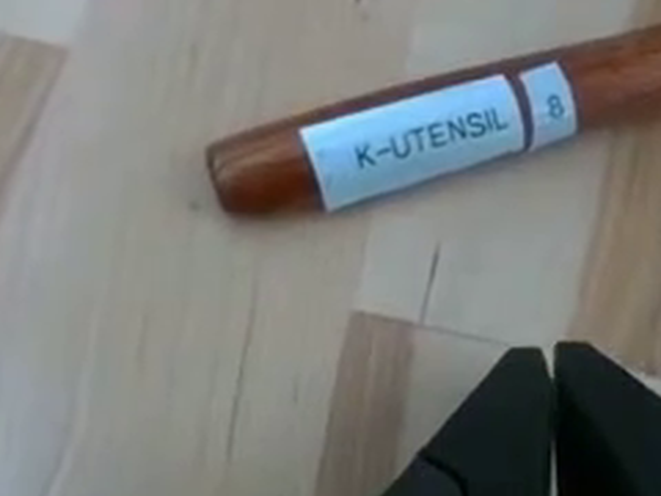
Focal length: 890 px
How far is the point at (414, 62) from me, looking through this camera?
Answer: 12.7 cm
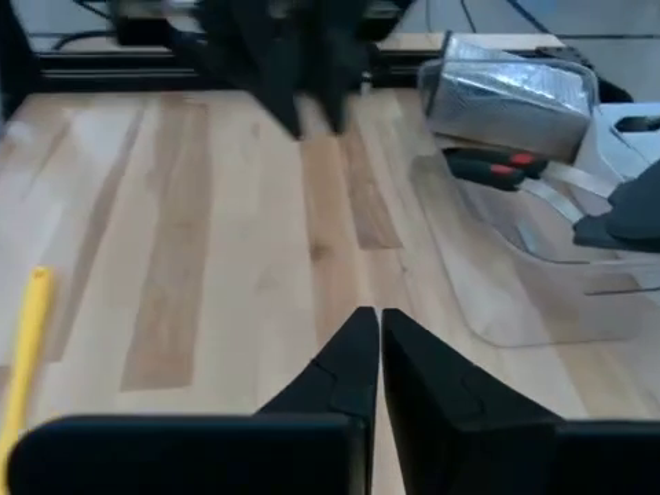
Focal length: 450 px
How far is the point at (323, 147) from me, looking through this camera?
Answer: 49.4 cm
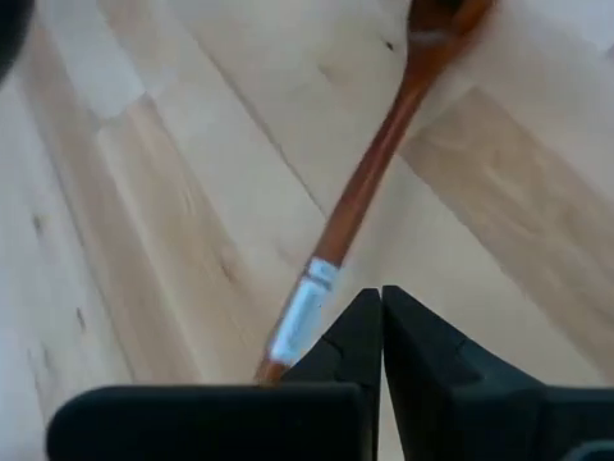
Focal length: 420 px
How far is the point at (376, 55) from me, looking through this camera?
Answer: 21.2 cm
